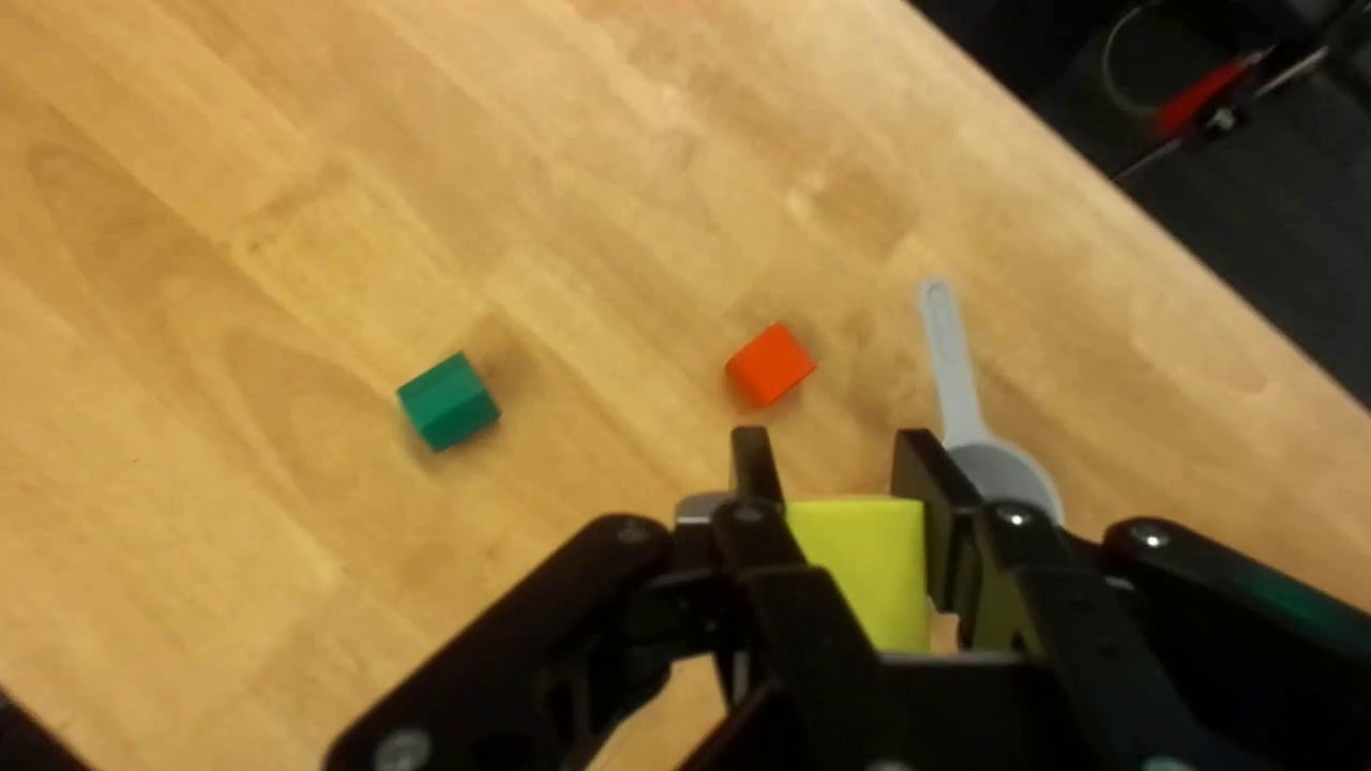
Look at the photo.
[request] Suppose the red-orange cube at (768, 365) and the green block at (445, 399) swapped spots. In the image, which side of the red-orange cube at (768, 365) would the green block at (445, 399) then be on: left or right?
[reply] Right
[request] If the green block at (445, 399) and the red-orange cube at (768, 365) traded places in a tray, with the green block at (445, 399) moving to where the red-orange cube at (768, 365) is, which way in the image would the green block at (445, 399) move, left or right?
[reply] Right
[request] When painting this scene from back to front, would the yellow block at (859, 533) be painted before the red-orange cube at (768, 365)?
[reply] No
